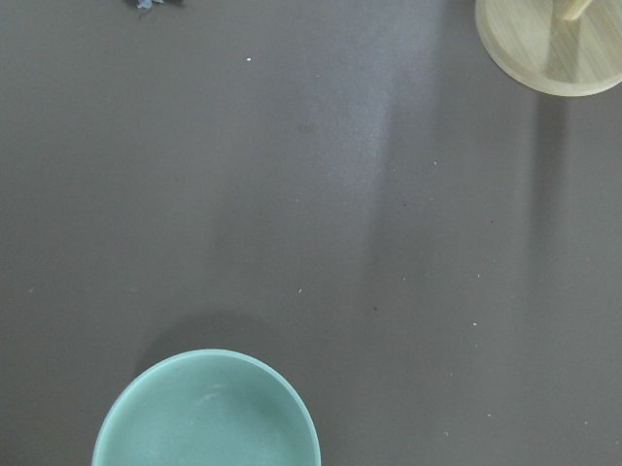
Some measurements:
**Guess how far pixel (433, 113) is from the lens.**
14.8 inches.

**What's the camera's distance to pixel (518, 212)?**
14.1 inches.

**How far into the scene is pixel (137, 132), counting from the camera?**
14.6 inches.

